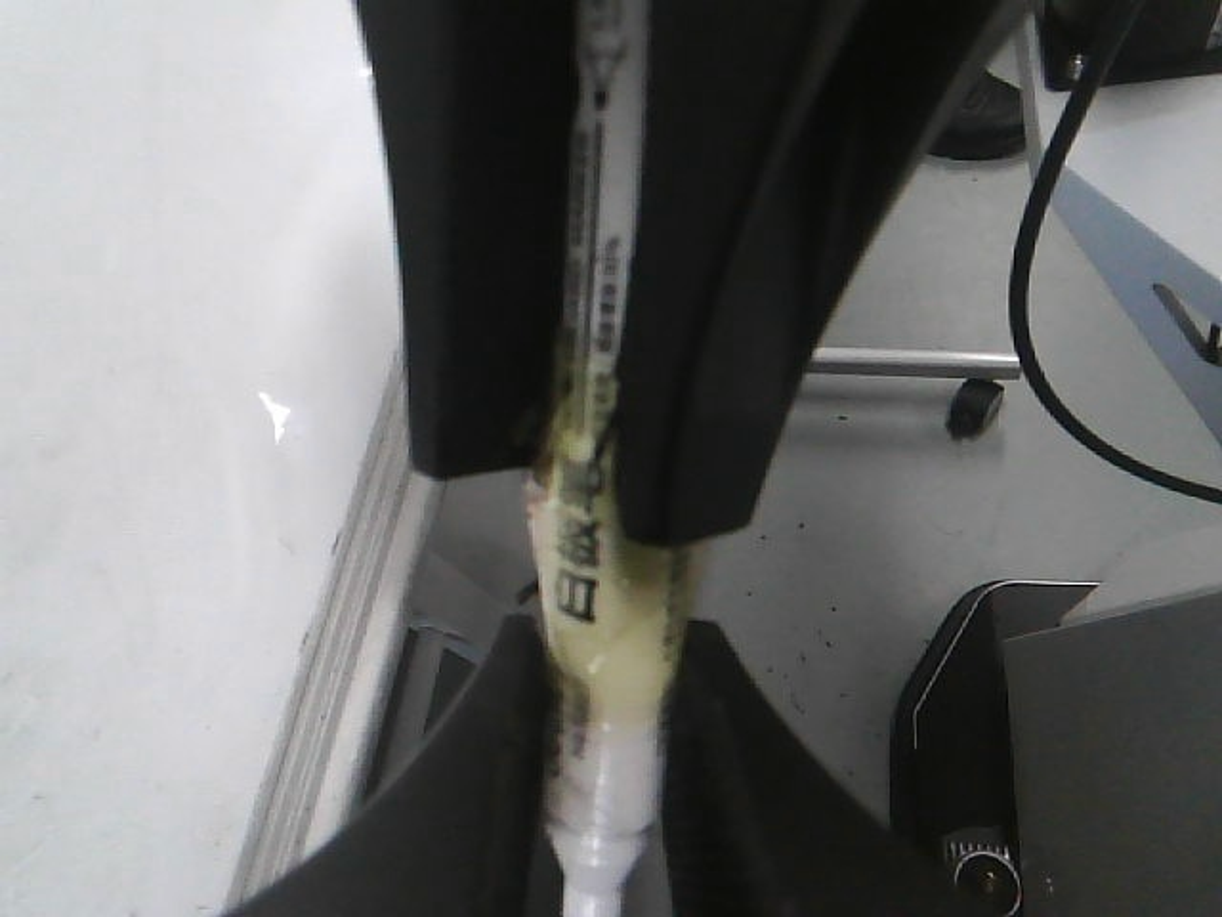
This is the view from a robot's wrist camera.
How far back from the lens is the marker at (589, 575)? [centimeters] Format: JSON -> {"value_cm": 9.0}
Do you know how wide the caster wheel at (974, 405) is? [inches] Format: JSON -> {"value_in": 1.8}
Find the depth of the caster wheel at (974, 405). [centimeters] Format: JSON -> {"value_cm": 97.1}
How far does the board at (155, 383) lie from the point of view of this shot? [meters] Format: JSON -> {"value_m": 0.196}
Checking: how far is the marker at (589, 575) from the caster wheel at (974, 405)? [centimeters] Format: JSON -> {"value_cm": 95.7}
